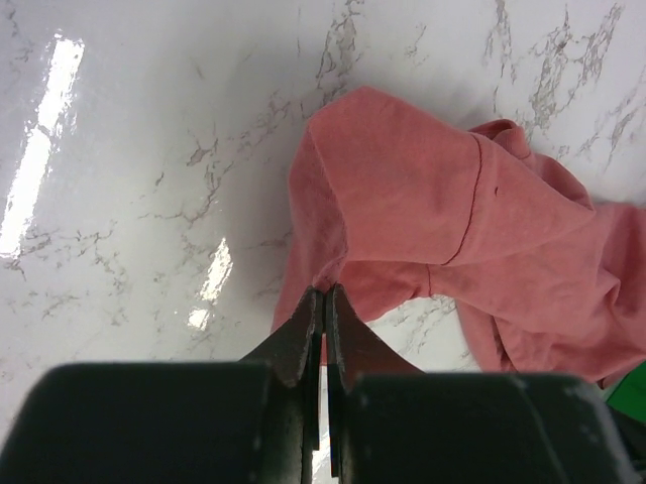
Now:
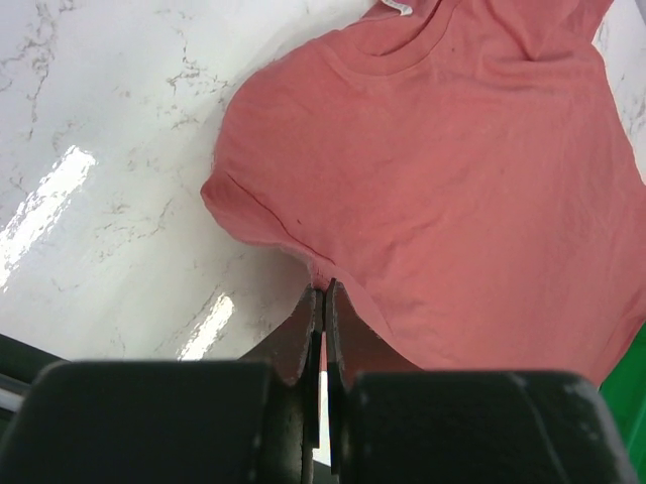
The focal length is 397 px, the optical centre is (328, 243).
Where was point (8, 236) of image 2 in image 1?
out of view
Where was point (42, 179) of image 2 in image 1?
out of view
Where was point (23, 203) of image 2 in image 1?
out of view
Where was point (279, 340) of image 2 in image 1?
on the gripper
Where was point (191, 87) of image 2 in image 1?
[46, 261]
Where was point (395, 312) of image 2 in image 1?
hidden
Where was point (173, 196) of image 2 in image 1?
hidden
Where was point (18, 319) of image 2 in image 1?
out of view
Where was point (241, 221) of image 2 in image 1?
hidden
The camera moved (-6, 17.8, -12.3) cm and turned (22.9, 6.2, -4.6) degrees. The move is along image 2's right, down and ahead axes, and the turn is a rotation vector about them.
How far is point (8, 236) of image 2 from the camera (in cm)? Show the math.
In image 1: out of view, so can't triangulate
Estimated depth ≈ 24.0 cm
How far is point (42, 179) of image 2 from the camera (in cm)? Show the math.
In image 1: out of view, so can't triangulate
Estimated depth ≈ 24.5 cm
